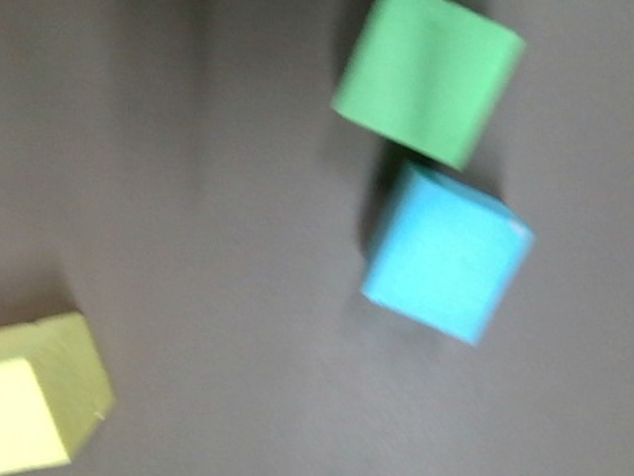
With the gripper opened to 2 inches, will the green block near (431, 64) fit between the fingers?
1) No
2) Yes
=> 1)
